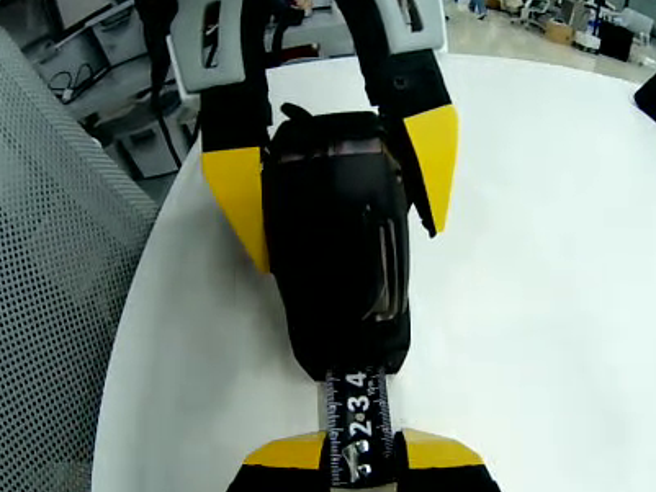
distance between the blade @ (x=355, y=424) and point (x=126, y=412) ... 111 millimeters.
measured depth of the case @ (x=337, y=252) ... 100 millimeters.
the blade @ (x=355, y=424) depth ... 113 millimeters.
nearer the camera, point (x=542, y=100) or point (x=131, y=394) ... Point (x=131, y=394).
point (x=82, y=239) camera distance ... 179 millimeters.
